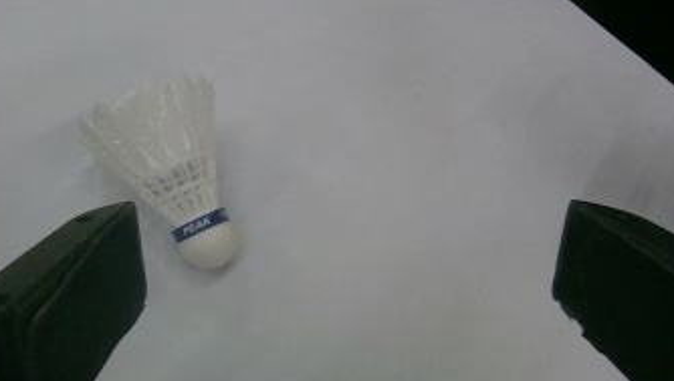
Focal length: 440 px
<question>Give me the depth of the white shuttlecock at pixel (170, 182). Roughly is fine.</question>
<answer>0.18 metres</answer>
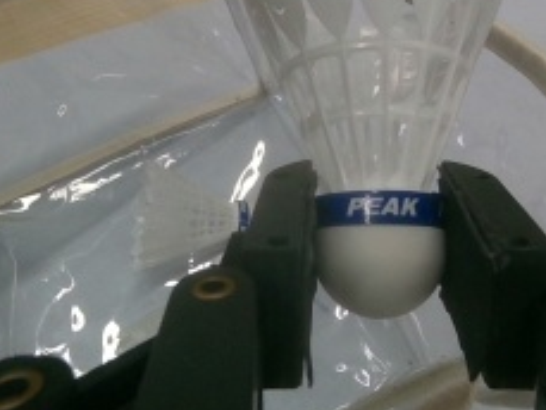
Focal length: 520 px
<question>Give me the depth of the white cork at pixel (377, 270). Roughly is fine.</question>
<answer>0.09 metres</answer>
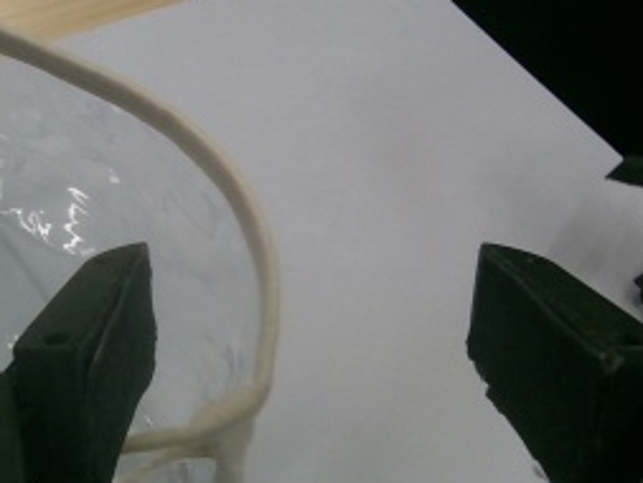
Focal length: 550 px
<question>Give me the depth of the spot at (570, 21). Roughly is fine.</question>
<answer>0.80 metres</answer>
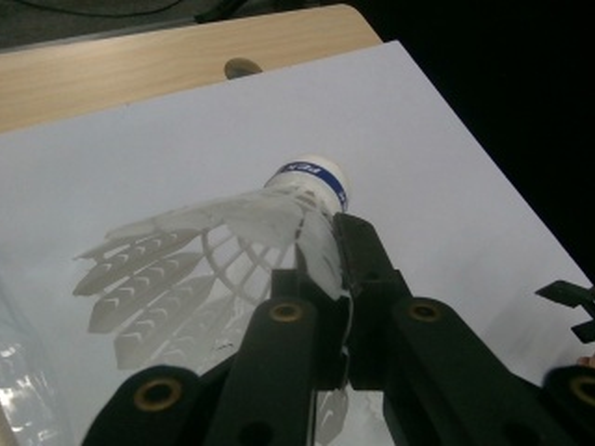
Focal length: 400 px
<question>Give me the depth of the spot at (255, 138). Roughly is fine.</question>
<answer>0.42 metres</answer>
